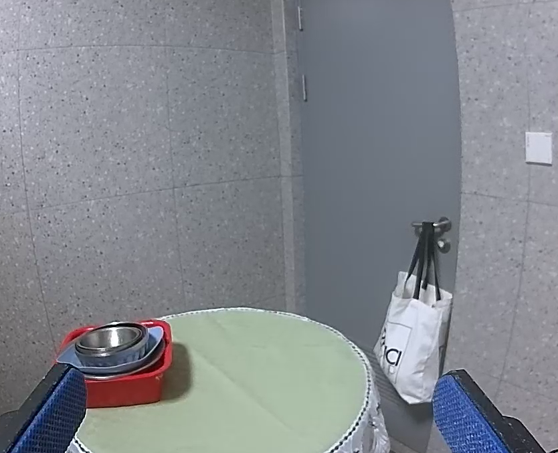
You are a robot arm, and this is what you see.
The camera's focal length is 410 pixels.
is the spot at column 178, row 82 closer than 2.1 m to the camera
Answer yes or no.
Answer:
yes
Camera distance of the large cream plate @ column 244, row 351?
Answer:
not found
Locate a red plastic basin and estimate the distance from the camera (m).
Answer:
column 130, row 383, 0.65 m
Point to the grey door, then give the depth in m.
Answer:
column 377, row 158, 1.74 m
